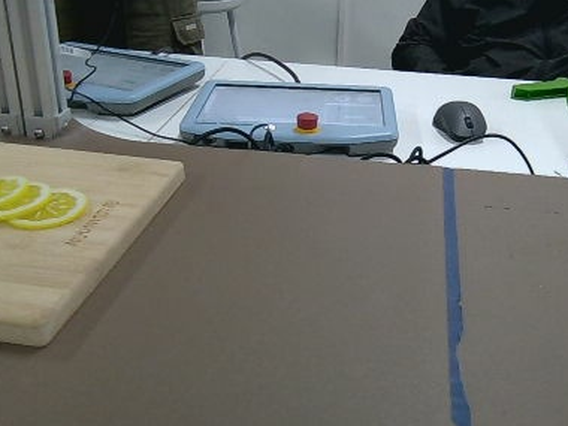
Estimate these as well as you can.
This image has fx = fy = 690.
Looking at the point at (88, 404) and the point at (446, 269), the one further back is the point at (446, 269).
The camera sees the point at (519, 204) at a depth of 0.584 meters.
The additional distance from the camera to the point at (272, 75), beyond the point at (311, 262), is 0.739 meters.
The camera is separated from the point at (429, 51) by 1.639 meters.
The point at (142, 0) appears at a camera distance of 1.654 meters.
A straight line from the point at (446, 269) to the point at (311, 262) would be 0.097 meters long.
